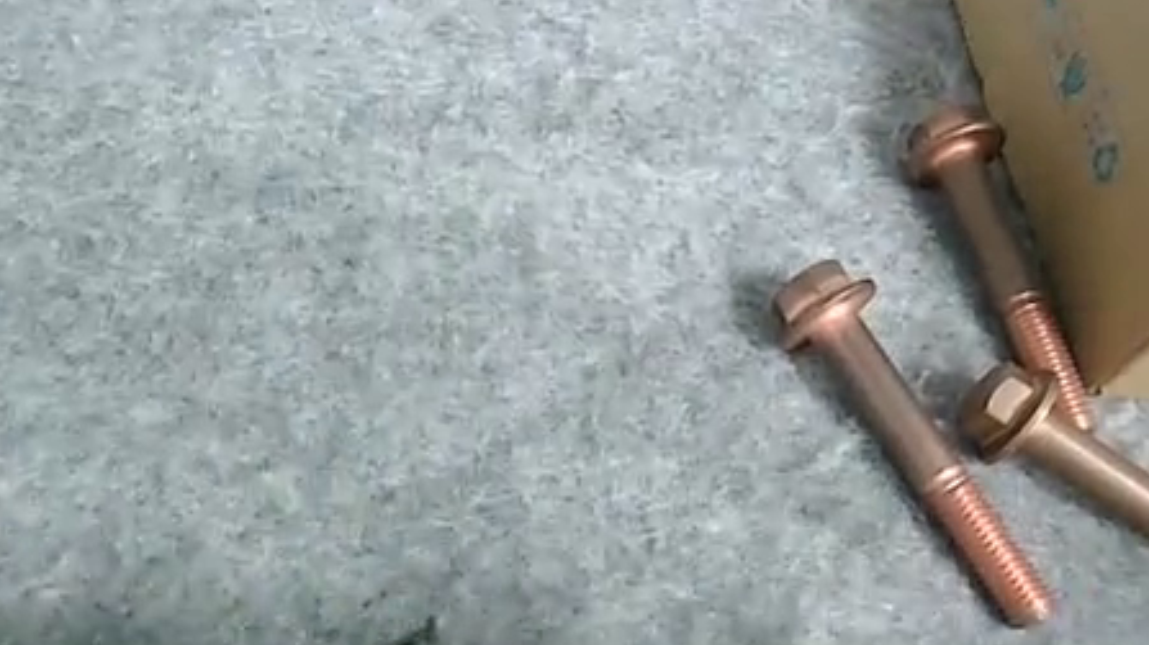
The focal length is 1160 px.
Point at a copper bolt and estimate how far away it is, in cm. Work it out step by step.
Pixel: (823, 301)
Edge pixels: (803, 270), (985, 590)
Apparent size = √((985 - 803)² + (590 - 270)²) = 368 px
Actual size ≈ 6.4 cm
Distance = focal length × actual size / apparent size = 1160 × 6.4 / 368 = 20.2 cm
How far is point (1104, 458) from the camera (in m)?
0.205
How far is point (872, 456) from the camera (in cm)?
20.7
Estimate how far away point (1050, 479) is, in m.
0.211
